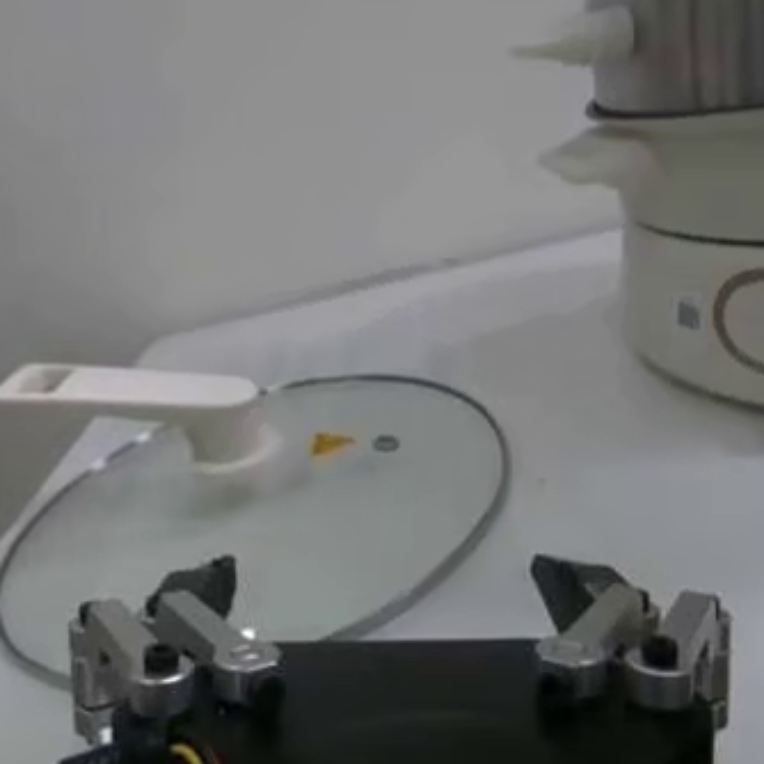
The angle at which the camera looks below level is 23 degrees.
